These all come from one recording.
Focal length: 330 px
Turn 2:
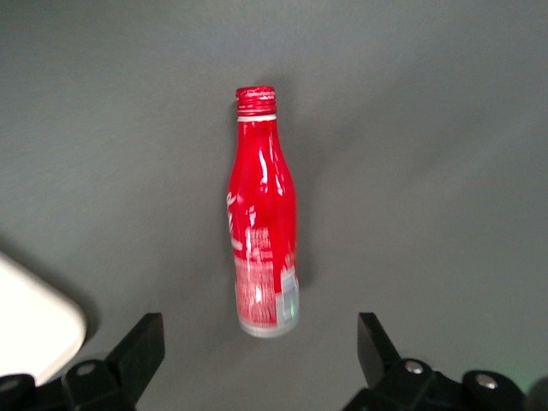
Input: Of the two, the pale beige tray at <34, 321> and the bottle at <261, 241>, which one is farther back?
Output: The more distant is the pale beige tray.
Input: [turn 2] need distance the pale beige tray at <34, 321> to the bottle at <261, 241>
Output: 19.9 centimeters or so.
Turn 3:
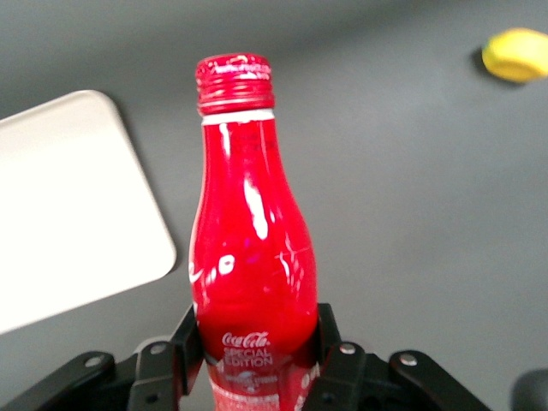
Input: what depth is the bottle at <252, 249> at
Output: Close to 11.0 centimeters.
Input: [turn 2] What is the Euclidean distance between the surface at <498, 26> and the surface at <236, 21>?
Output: Approximately 21.3 centimeters.
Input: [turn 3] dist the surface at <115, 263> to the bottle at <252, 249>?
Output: That's roughly 43.7 centimeters.
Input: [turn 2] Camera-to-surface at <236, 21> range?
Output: 23.1 centimeters or so.
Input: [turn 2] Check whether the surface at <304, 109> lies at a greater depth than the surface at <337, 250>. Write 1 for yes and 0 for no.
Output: 0
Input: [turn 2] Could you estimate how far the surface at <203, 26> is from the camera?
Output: About 22.8 centimeters.
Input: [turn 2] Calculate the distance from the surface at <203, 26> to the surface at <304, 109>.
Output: Approximately 9.3 centimeters.
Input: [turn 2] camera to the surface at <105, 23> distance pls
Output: I'd estimate 21.8 centimeters.
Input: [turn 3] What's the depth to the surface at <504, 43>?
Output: It's about 40.4 centimeters away.
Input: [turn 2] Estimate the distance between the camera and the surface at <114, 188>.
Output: About 24.8 centimeters.
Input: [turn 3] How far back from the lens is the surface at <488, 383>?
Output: It's 51.8 centimeters away.
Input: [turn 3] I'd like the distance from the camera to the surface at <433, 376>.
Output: Roughly 9.1 centimeters.
